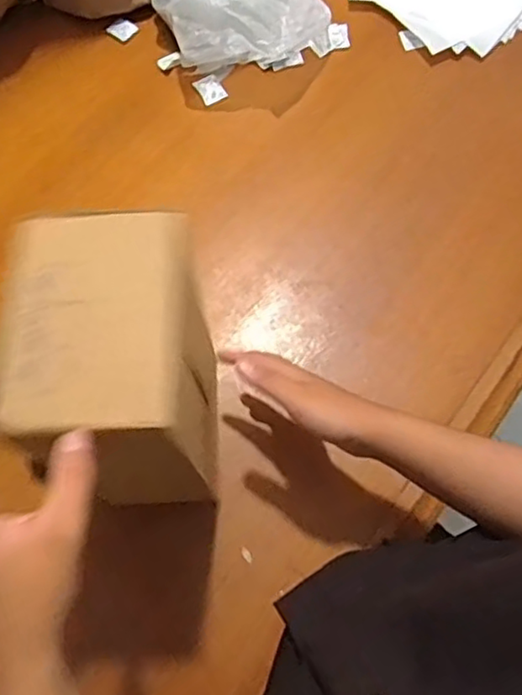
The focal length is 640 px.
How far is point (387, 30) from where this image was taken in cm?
74.9

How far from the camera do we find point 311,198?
2.301ft

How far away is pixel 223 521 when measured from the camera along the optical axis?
1.935 feet

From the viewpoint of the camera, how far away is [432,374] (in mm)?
620

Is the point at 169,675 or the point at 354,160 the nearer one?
the point at 169,675

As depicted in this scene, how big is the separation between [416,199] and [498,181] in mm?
94

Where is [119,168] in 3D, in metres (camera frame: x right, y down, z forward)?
(-0.163, -0.207, 0.715)

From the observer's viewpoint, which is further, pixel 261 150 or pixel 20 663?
pixel 261 150

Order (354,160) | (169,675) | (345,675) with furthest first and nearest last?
(354,160), (169,675), (345,675)

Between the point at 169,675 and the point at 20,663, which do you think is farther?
the point at 169,675

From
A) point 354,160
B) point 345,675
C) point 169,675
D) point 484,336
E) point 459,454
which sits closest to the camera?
point 345,675

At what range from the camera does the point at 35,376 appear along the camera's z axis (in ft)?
1.166

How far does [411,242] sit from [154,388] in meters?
0.419

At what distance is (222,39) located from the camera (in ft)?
2.209

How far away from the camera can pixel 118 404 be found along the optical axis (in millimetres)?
348

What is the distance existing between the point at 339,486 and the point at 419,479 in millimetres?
140

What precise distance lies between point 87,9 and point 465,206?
20.40 inches

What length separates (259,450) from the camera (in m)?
0.608

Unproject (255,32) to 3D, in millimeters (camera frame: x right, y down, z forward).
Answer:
(-7, -343, 661)

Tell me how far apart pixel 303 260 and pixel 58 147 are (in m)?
0.315

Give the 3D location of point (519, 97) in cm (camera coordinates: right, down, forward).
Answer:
(31.0, -30.0, 73.5)

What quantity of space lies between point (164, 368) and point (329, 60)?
0.555 m

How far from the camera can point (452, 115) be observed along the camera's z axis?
0.719m
